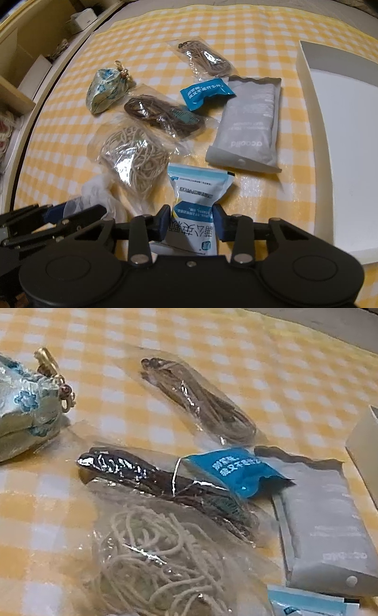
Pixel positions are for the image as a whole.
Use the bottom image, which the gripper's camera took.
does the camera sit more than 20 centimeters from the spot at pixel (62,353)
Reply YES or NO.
YES
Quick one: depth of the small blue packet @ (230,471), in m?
Depth: 0.303 meters.
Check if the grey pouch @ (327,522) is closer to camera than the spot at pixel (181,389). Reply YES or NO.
YES
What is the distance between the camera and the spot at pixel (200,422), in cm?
I'd say 36.2 centimeters.
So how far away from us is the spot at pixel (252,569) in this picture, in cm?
It's about 25.8 centimeters away.
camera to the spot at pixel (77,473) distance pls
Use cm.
The depth is 26.6 centimeters.
